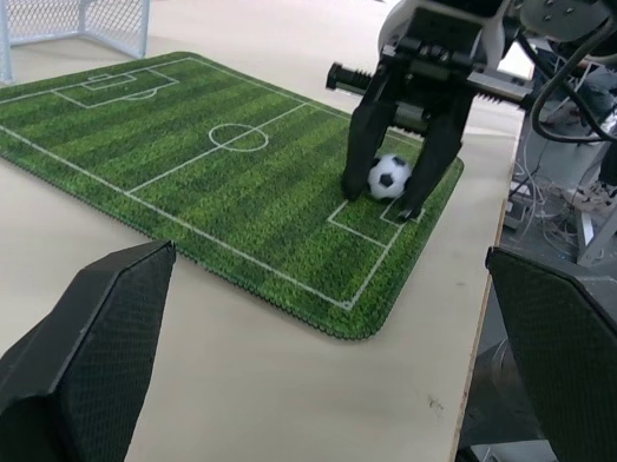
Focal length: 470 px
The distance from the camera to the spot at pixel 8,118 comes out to two hundred thirty-five millimetres.
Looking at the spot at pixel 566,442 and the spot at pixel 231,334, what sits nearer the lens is the spot at pixel 566,442.
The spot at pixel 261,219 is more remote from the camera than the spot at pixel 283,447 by eighty millimetres.
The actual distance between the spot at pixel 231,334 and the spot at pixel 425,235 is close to one hundred eighteen millimetres.
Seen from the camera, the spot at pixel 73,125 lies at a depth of two hundred forty-three millimetres.
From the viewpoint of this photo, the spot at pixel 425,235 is two hundred thirty-five millimetres away.
